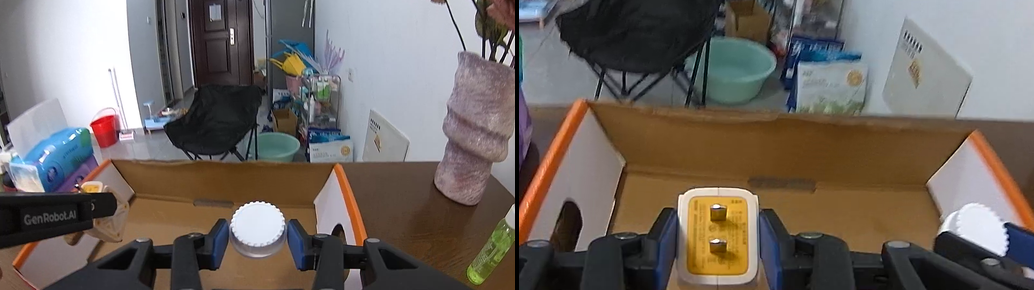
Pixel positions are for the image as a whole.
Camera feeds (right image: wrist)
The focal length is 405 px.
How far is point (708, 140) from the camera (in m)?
0.30
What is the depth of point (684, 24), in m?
1.40
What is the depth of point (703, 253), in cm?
13.2
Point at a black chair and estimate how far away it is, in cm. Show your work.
Position in the image: (642, 19)
Opposite edges: (556, 18), (713, 33)
Span in pixels = √((713 − 556)² + (33 − 18)²) = 158 px
True span ≈ 53.0 cm
Depth = focal length × true span / span in pixels = 405 × 53.0 / 158 = 135.9 cm
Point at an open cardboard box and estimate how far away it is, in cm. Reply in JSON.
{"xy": [776, 148], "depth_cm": 30.8}
